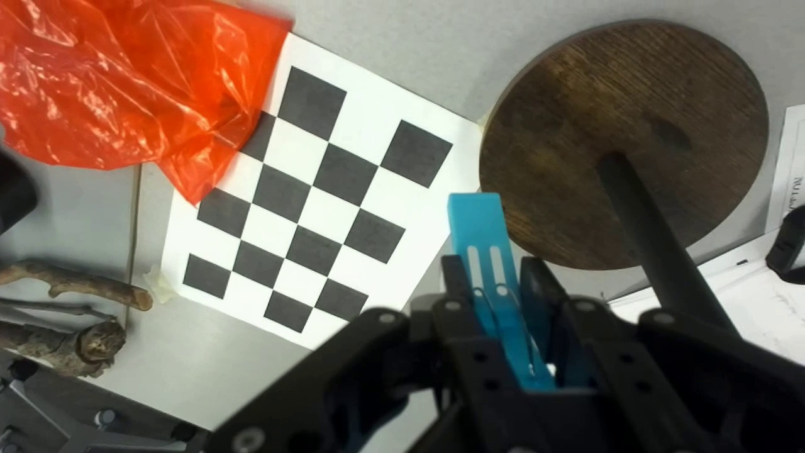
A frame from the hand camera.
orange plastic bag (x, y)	(126,81)
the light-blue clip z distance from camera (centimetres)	18.9
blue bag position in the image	Blue bag not found
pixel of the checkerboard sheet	(353,177)
